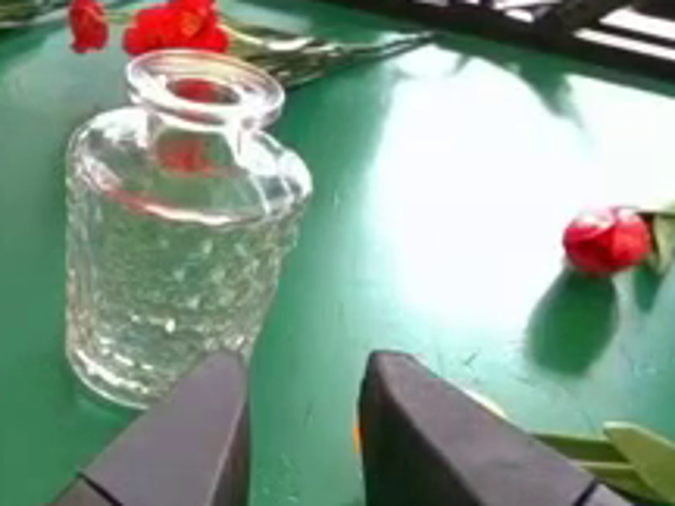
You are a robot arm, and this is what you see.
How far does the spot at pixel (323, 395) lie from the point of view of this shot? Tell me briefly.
About 35.2 cm.
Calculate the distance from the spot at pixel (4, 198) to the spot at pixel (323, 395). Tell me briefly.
Estimated: 16.4 cm.
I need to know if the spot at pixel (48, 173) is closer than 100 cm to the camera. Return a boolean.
true
